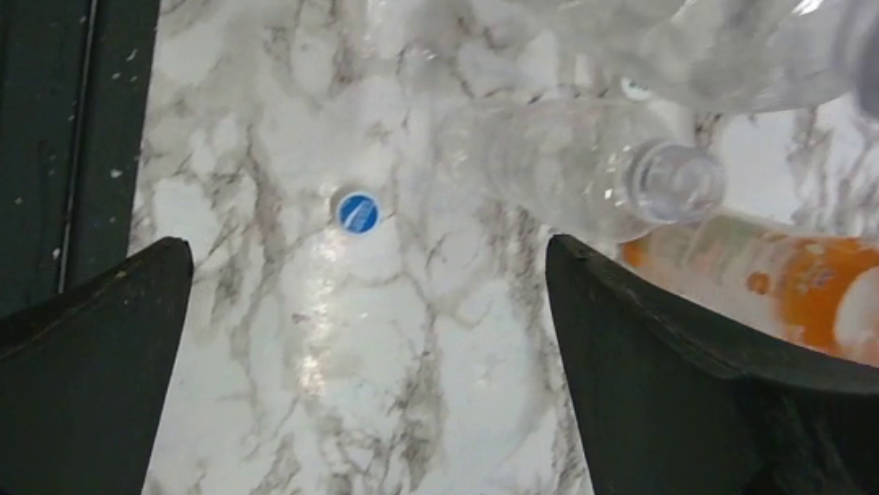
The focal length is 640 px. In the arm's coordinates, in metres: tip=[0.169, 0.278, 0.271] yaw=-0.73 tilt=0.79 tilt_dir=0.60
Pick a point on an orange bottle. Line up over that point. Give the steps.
Orange bottle: at (830, 293)
Spot straight below the gripper: (285, 154)
Offset right in the picture ≈ 0.233 m
Offset up in the picture ≈ -0.056 m
Picture right, in the arm's axes = (cos(yaw), sin(yaw)) = (cos(-0.73), sin(-0.73)) = (0.745, -0.667)
Picture up, in the arm's axes = (-sin(yaw), cos(yaw)) = (0.667, 0.745)
Move = offset right × picture right + offset up × picture up = 0.233 × (0.745, -0.667) + (-0.056) × (0.667, 0.745) = (0.136, -0.197) m
Target = tip + move = (0.169, 0.278) + (0.136, -0.197) = (0.305, 0.081) m
Length of the move = √(0.136² + (-0.197)²) = 0.239 m
Already lined up (within 0.02 m)? 0.239 ≥ 0.02, so no
